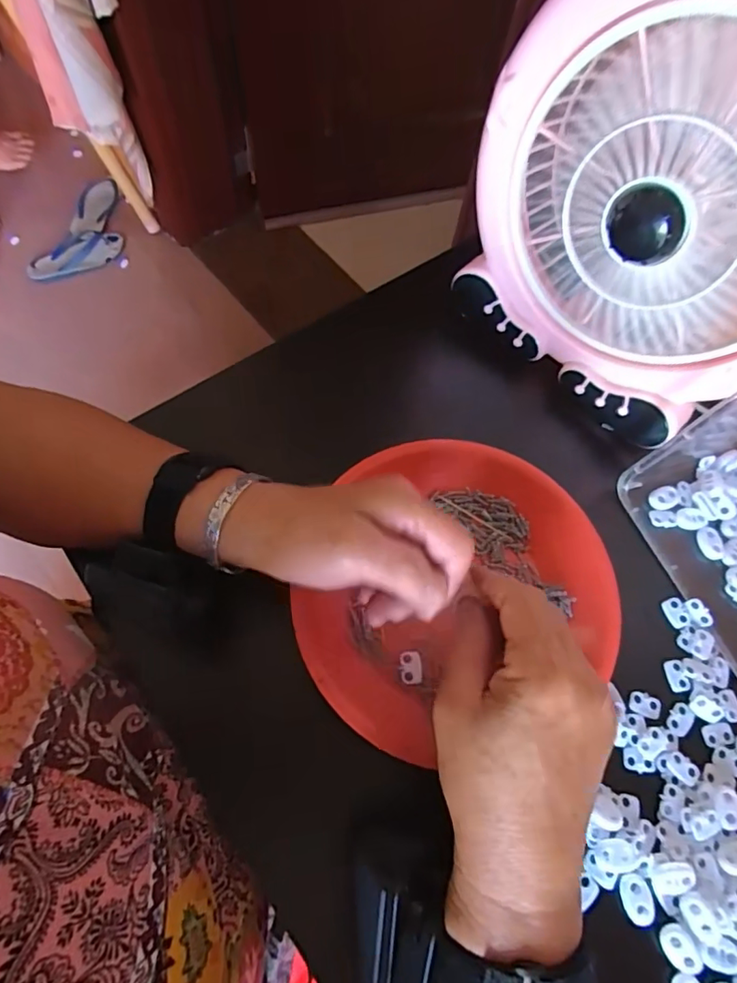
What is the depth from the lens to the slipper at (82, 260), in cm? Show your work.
Opposite edges: (27, 273), (125, 241)
Actual size across the view ≈ 27.1 cm
Size in pixels = √((125 − 27)² + (273 − 241)²) = 103 px
Focal length ≈ 530 px
Distance = focal length × actual size / size in pixels = 530 × 27.1 / 103 = 139.4 cm
